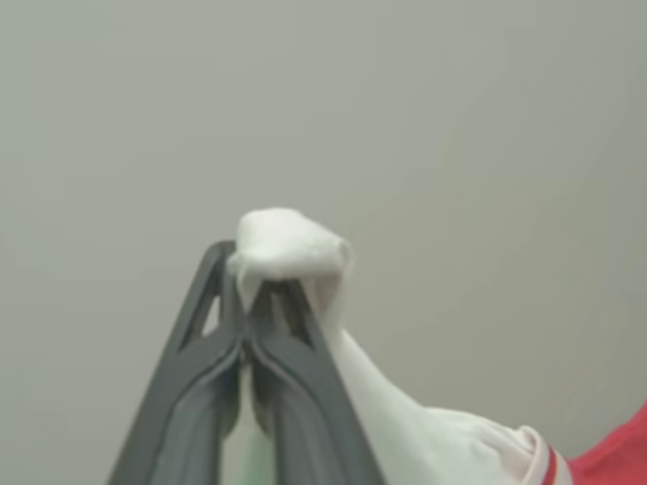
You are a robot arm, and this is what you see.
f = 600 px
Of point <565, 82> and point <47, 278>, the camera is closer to point <47, 278>.
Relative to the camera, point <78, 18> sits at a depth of 382 millimetres.
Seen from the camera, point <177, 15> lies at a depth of 407 millimetres.
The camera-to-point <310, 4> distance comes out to 444 millimetres.
